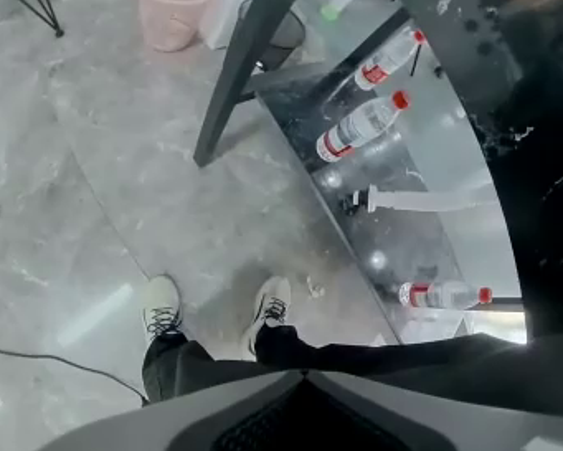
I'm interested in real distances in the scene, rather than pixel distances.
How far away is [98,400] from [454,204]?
3.413 feet

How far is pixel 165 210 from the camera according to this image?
2.309 feet

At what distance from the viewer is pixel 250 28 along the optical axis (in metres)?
0.317

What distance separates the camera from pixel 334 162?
55.4 cm

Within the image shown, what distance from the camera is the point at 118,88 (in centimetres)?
68.5

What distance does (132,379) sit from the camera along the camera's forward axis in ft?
1.909

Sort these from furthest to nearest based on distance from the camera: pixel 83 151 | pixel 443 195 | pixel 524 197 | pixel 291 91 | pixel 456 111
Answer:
pixel 456 111 → pixel 83 151 → pixel 291 91 → pixel 443 195 → pixel 524 197

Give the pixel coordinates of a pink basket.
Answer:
(174, 0)

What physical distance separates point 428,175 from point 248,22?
908 millimetres

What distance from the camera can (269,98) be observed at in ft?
1.663

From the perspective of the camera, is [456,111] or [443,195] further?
[456,111]

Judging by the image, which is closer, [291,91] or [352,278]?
[291,91]

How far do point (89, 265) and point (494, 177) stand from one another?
83.6 cm

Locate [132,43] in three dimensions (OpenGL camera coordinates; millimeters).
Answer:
(-525, 641, -718)

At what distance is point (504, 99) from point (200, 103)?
85.1 centimetres

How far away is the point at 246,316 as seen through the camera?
2.475 ft

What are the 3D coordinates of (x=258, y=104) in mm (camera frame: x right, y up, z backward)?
(-89, 448, -889)

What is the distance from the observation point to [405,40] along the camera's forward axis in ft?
1.636
